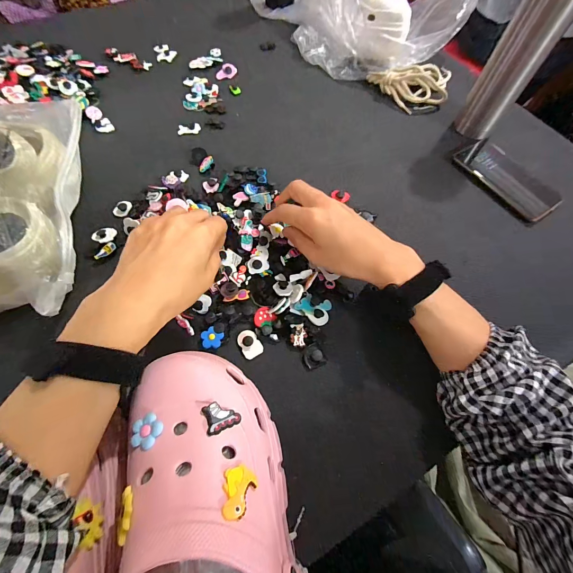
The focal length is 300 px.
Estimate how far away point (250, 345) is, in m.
0.321
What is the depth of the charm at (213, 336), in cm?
32.2
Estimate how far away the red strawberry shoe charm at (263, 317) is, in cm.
33.4
